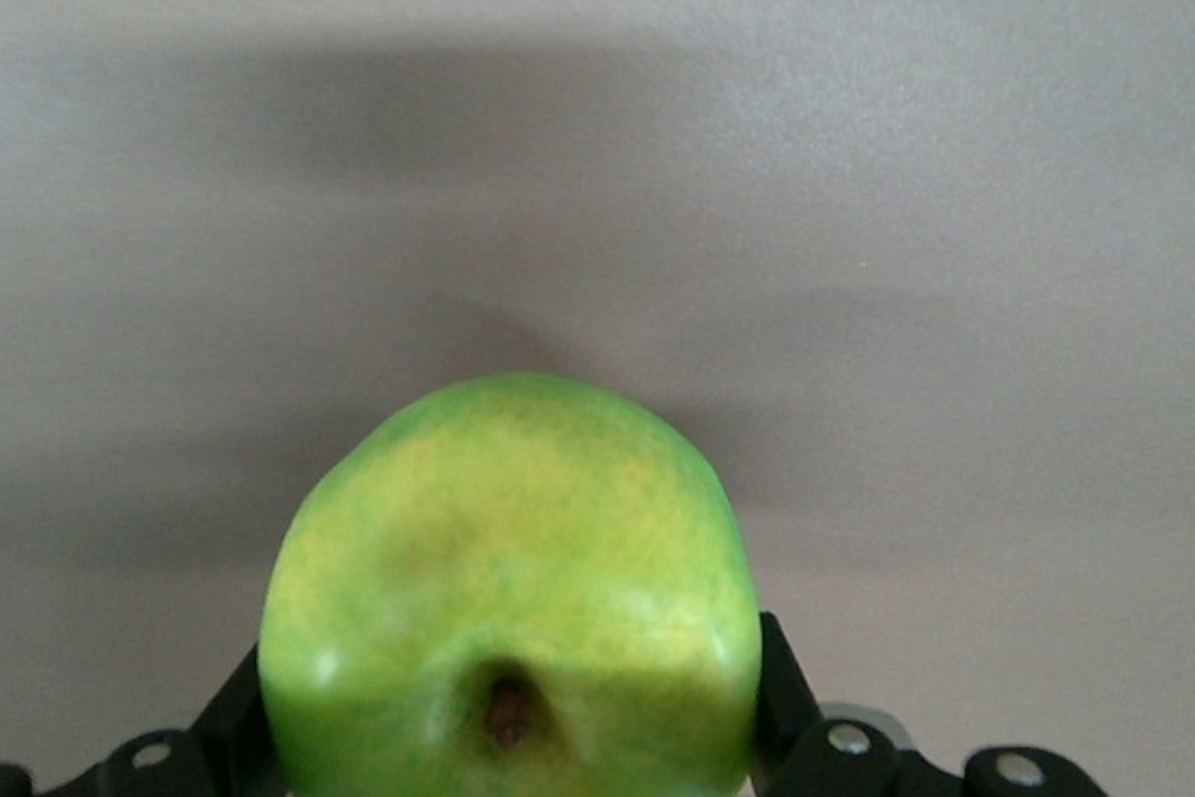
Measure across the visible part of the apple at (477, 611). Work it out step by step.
Actual span ~ 7.4 cm
Edges: (263, 611), (756, 611)
Span in the image = 756 - 263 = 493 px
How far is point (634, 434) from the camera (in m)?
0.13
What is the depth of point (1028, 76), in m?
0.20
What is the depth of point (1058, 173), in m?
0.21
